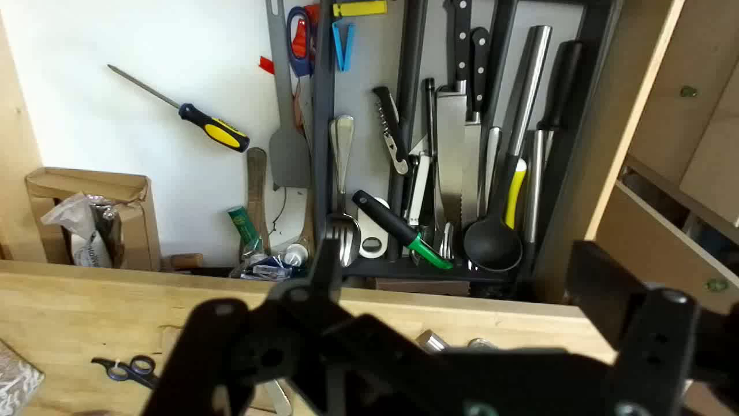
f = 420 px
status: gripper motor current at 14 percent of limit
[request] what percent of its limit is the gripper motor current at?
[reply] 14 percent
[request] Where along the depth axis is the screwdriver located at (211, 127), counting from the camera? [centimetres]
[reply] approximately 55.6 centimetres
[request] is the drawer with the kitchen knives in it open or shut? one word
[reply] open
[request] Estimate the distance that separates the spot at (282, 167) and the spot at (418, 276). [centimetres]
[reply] approximately 26.0 centimetres
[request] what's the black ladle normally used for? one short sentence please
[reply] it's used for scooping and serving soup or other liquids.
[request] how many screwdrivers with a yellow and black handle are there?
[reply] just one
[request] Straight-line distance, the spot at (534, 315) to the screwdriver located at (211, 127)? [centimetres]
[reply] approximately 46.7 centimetres
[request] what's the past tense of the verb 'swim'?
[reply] swam
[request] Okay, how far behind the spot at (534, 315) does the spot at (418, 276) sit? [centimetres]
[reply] approximately 15.1 centimetres
